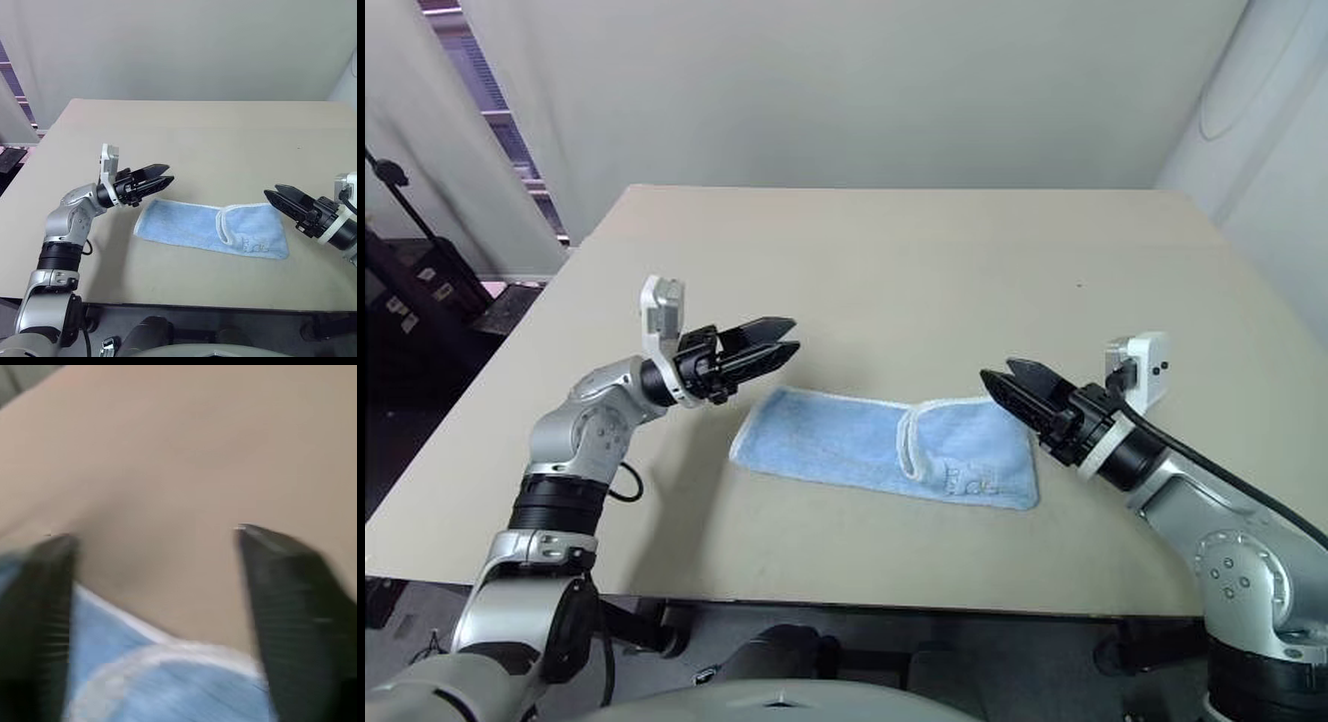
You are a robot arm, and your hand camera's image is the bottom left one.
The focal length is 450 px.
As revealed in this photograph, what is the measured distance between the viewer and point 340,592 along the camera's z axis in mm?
75

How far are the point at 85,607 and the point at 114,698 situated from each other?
7.2cm

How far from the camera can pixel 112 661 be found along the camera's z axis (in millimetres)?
246

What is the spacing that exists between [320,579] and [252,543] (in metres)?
0.025

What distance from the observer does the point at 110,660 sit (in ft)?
0.811

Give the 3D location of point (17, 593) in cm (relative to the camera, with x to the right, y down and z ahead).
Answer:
(-2.6, 0.8, 7.1)

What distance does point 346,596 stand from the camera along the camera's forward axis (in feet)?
0.247

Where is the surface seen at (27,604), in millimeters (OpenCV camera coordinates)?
(-24, 10, 69)

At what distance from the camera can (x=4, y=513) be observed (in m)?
0.443

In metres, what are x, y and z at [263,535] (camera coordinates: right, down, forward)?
(0.017, -0.002, 0.097)

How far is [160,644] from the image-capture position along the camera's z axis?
0.246 meters

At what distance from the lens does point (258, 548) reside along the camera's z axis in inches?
3.77

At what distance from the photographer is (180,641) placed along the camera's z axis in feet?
0.806

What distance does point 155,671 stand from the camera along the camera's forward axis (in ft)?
0.761

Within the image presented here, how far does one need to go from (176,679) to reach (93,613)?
0.077 m
